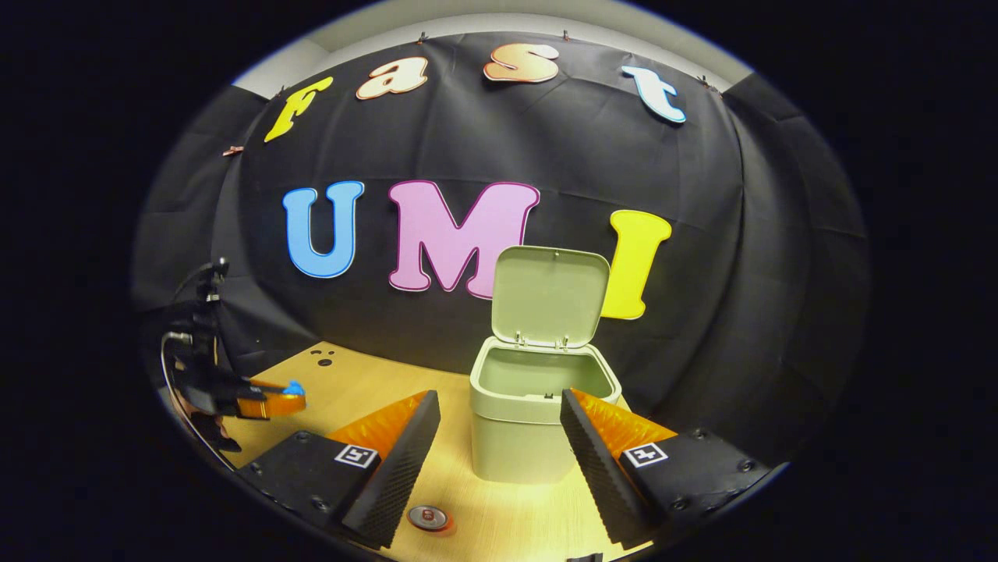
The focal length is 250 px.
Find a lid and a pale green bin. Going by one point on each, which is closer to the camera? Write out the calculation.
Lid: pixel (549, 291), depth ≈ 41.1 cm
Pale green bin: pixel (539, 360), depth ≈ 45.9 cm
Comparison: 41.1 < 45.9
Answer: lid
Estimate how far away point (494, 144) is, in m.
0.473
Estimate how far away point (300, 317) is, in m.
0.684
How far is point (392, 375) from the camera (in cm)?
67.8
